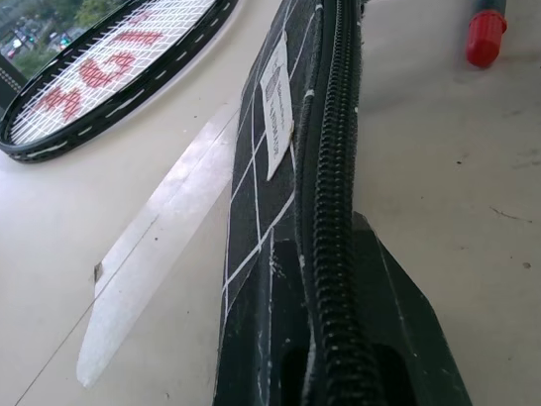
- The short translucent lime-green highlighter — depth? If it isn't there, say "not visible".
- not visible
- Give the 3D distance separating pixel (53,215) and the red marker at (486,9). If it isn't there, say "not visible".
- 33.1 cm
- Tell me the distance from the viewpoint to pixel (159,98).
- 36.7 cm
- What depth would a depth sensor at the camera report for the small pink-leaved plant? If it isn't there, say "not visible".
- not visible
